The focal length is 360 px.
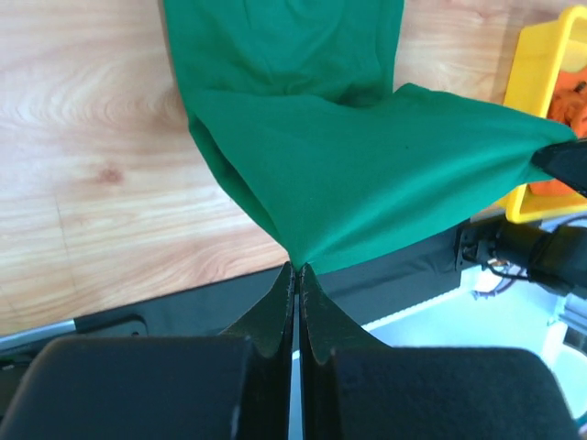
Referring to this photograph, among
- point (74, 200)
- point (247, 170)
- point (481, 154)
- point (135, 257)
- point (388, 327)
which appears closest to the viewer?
point (247, 170)

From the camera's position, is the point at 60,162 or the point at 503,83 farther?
the point at 503,83

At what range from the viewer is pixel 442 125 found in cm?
24.7

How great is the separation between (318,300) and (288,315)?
14mm

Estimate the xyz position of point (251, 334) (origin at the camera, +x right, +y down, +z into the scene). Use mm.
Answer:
(-10, 24, 76)

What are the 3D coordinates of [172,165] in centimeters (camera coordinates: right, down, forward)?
(-10.5, -4.7, 29.5)

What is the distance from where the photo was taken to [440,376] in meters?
0.03

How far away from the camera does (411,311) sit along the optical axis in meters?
0.51

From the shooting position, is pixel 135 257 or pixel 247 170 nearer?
pixel 247 170

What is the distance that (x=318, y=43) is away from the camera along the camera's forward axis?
31.3 centimetres

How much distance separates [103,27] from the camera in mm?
243

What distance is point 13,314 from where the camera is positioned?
276 millimetres

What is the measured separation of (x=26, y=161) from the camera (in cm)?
24.8

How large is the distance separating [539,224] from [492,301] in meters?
0.15

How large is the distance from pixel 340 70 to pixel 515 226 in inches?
14.12

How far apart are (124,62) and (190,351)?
28.2 centimetres

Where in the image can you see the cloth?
(348, 165)

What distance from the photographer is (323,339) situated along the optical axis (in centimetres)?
7.3
